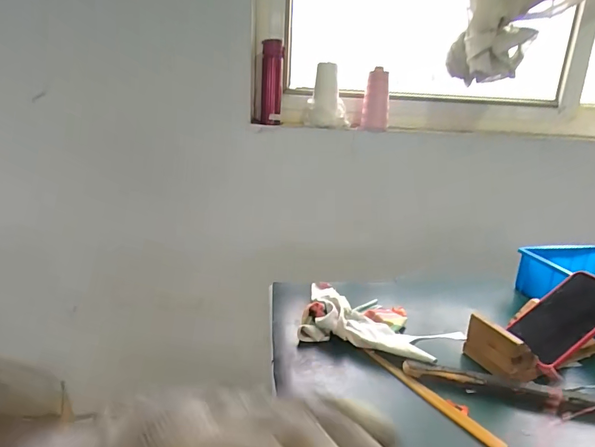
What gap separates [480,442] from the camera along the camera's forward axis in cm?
43.0

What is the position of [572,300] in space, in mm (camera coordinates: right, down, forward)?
(414, 116, 583)

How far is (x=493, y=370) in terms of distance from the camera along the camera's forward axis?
20.69 inches

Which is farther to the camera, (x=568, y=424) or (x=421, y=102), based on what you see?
(x=421, y=102)

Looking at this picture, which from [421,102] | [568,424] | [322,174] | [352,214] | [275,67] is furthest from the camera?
[352,214]

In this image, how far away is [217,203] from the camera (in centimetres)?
162.5

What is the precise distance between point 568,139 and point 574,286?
0.999 meters

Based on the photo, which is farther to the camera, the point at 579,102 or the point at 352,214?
the point at 352,214

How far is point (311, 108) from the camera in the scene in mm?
1058

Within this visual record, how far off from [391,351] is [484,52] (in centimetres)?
84.7

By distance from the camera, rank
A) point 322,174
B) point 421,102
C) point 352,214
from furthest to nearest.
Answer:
point 352,214 > point 322,174 > point 421,102

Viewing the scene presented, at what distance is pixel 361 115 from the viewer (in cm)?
110.2

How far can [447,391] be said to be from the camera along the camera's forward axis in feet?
1.643

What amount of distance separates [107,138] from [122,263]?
542mm

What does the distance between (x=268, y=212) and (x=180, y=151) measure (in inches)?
17.48

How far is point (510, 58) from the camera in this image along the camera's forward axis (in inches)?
39.93

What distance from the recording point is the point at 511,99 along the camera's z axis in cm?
121.5

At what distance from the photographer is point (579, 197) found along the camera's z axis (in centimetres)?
157.4

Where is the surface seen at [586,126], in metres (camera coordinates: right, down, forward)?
(0.951, -0.319, 1.274)

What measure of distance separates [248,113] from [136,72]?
0.316 meters

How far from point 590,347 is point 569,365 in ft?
0.177

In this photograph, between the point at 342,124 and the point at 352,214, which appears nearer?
the point at 342,124

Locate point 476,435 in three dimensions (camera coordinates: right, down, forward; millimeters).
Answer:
(201, 237, 434)
